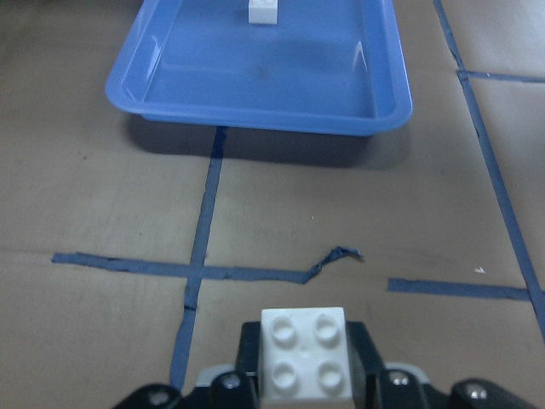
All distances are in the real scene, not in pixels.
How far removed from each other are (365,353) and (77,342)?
0.652 ft

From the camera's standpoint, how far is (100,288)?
10.50 inches

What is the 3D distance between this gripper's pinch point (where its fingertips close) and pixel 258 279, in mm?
118

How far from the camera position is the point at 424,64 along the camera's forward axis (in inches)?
16.80

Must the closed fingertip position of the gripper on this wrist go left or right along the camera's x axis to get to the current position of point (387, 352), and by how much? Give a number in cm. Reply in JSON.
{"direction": "right", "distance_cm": 5.9}

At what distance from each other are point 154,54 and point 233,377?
0.375 m

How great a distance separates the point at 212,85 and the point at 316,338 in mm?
306

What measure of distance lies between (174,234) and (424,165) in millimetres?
216

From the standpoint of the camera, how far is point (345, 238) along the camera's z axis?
29.6cm

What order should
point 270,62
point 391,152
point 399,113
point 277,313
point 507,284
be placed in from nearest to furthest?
point 277,313
point 507,284
point 399,113
point 391,152
point 270,62

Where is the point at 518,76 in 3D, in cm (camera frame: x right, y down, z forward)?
(25.8, -13.4, 41.9)

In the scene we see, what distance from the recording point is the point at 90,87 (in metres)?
0.384

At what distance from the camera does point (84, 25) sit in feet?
1.459

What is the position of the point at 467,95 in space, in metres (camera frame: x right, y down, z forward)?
(0.192, -0.108, 0.398)

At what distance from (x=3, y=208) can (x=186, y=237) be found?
14.4cm

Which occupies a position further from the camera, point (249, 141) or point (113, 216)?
point (249, 141)

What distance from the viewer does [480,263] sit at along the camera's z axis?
28.8cm

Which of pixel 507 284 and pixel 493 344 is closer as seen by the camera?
pixel 493 344

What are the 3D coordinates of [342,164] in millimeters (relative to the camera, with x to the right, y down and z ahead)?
(56, -32, 338)

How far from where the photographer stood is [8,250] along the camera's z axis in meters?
0.280

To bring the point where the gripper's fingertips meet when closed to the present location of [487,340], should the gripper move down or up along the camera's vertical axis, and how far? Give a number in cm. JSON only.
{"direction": "down", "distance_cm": 3.1}

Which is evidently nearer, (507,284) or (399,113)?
(507,284)

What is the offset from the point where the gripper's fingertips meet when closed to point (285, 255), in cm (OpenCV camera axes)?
(-0.5, -2.1, 12.7)

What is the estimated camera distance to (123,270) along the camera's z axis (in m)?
0.275

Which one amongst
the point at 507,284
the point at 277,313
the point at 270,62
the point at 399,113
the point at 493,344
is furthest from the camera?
the point at 270,62

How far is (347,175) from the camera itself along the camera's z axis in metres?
0.331

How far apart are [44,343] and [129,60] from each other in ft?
0.800
